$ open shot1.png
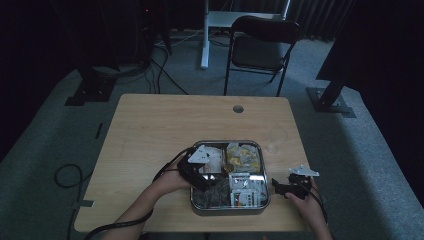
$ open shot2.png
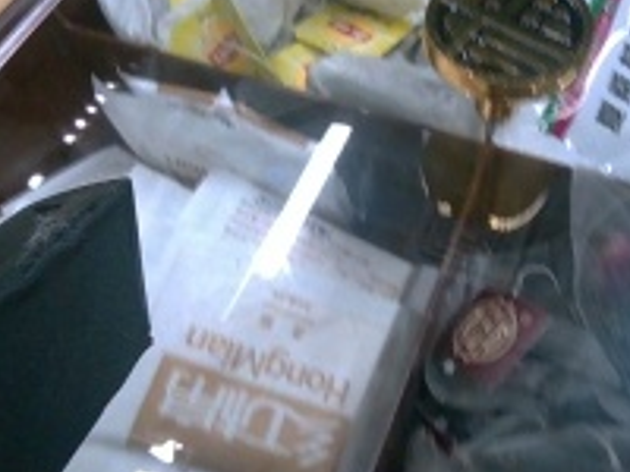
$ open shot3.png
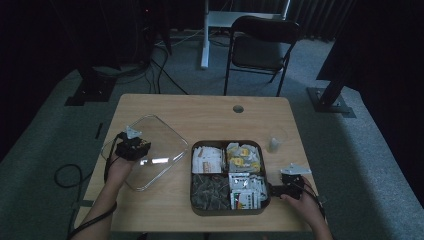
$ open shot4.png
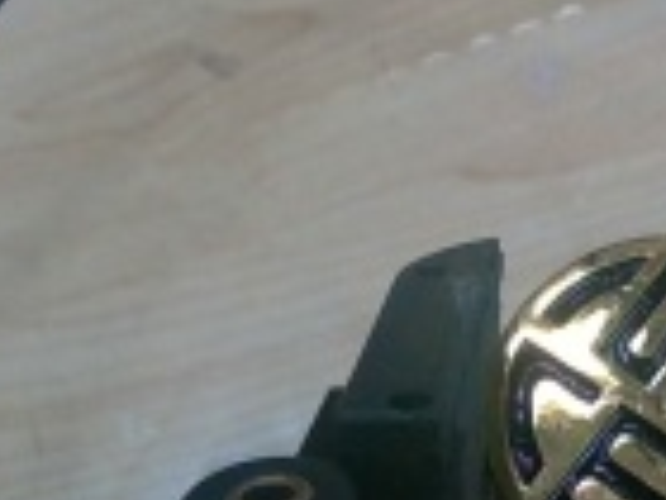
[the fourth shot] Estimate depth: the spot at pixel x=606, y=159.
~18.9 centimetres
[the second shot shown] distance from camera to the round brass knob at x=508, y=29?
~12.3 centimetres
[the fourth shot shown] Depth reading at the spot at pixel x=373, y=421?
~7.6 centimetres
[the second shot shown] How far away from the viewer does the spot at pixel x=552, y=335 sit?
~13.9 centimetres
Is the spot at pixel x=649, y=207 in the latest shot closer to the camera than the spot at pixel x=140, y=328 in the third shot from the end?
No
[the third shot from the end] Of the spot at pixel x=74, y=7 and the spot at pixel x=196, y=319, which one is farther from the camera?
The spot at pixel x=74, y=7
